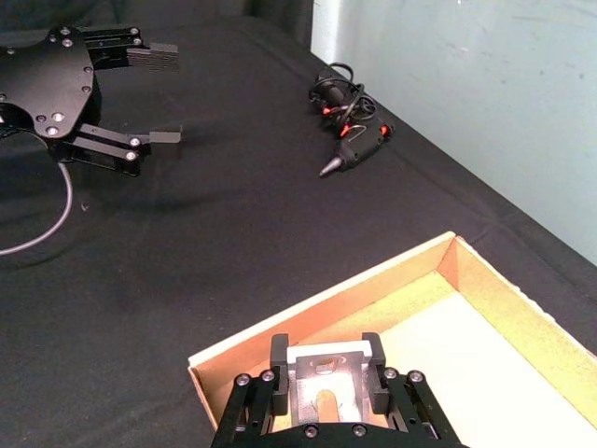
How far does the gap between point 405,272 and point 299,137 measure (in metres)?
0.209

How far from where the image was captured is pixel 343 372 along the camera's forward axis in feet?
0.509

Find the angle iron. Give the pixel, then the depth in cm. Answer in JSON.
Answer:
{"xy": [326, 386], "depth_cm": 15.3}

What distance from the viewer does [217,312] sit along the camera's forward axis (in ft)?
0.828

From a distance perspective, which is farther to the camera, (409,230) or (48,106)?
(409,230)

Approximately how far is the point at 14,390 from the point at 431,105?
77.3 cm

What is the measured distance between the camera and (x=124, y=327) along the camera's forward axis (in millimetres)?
237

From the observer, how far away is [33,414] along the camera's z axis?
0.198m

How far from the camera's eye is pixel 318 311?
0.227 m

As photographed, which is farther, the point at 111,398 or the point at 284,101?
the point at 284,101

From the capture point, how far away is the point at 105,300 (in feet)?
0.817

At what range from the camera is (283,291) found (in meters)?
0.270

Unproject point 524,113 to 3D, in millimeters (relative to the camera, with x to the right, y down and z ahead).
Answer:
(369, -181, 592)

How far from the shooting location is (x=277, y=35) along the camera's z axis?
2.009 feet

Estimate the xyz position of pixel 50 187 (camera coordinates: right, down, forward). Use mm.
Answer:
(-215, -33, 316)

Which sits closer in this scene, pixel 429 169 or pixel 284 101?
pixel 429 169

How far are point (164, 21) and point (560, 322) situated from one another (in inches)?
28.84

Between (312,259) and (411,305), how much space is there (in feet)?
0.268
